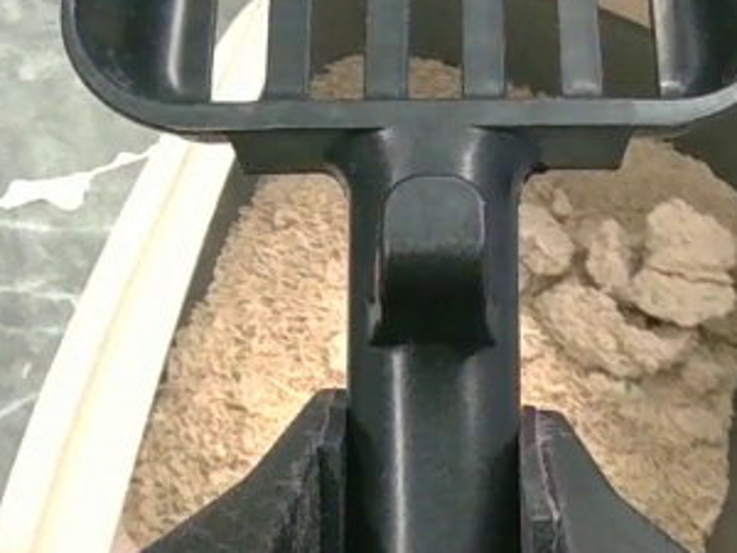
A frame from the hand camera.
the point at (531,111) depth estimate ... 13.9 centimeters
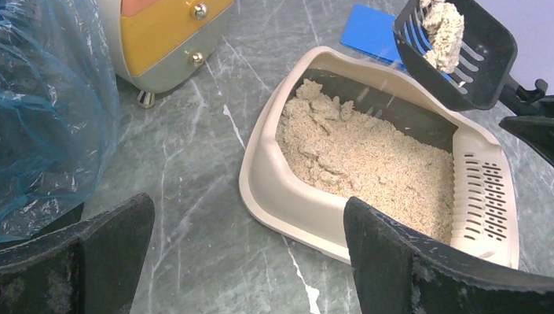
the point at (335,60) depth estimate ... 48.7 centimeters
